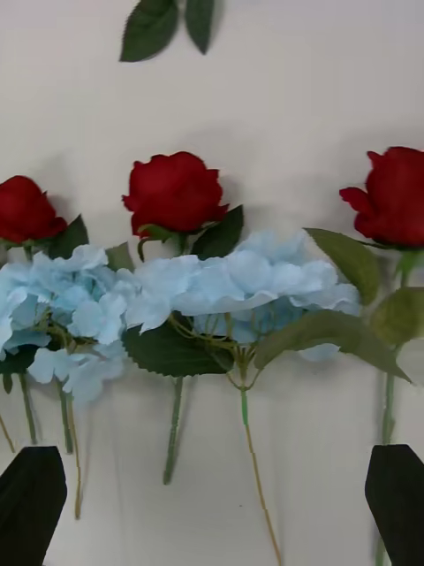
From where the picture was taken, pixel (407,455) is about 88 mm away.
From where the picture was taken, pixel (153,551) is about 363 mm away.
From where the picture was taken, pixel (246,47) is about 296 mm away.
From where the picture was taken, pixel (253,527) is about 312 mm away.
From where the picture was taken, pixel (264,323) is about 260 mm away.
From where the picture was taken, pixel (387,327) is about 229 mm away.
